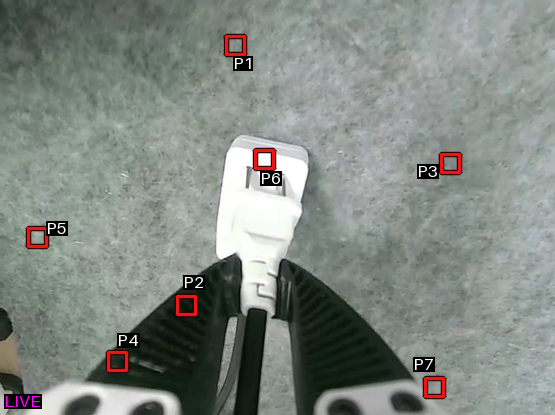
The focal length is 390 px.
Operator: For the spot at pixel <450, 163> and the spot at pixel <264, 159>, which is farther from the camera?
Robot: the spot at pixel <450, 163>
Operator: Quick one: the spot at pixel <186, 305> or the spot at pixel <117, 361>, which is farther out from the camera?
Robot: the spot at pixel <186, 305>
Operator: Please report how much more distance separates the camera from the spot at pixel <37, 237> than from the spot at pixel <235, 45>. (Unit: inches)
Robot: about 1.5 inches
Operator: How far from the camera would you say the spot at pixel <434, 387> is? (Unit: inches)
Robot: about 9.2 inches
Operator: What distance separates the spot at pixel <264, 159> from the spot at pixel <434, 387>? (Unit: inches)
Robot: about 7.1 inches
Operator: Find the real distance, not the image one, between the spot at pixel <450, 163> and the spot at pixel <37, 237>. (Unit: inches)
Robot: about 7.5 inches
